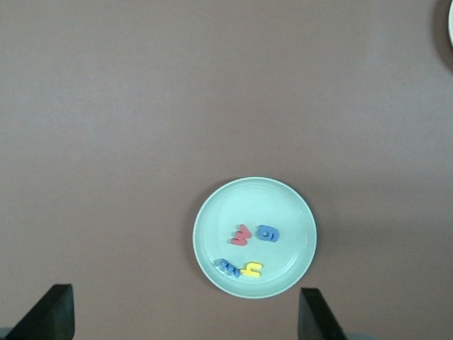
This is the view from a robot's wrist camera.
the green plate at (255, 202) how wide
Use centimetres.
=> About 19.7 cm.
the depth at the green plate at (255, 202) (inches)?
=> About 24.8 in.
